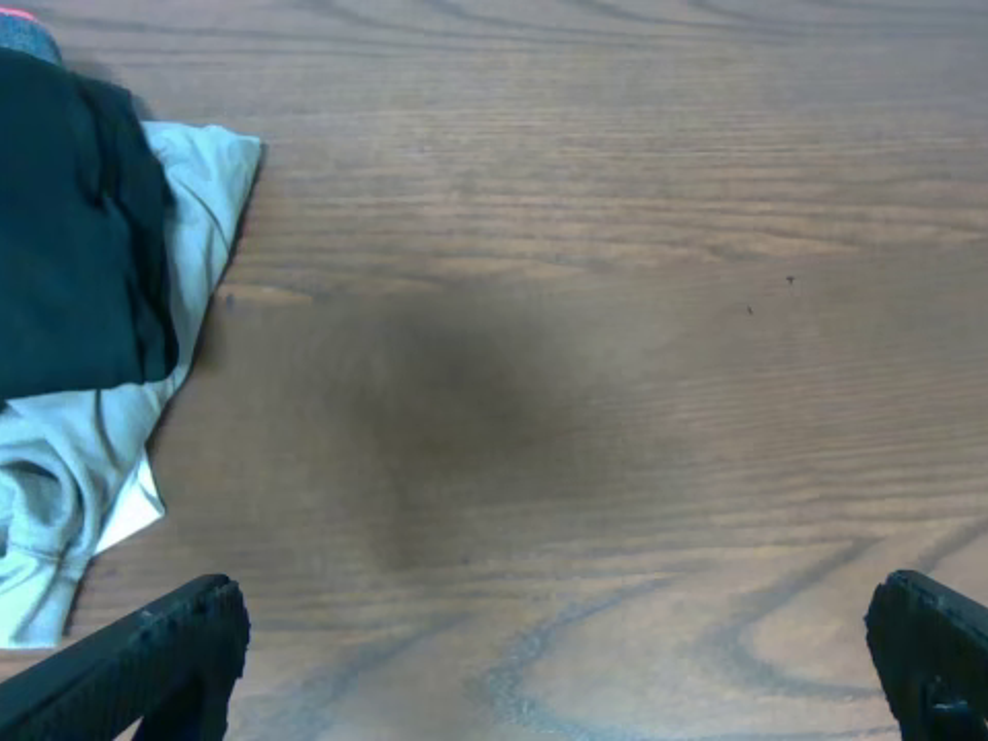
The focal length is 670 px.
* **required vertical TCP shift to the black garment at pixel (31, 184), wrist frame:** Up 0.8 in
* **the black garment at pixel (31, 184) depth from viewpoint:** 11.0 in
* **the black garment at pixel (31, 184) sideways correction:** Left 8.8 in
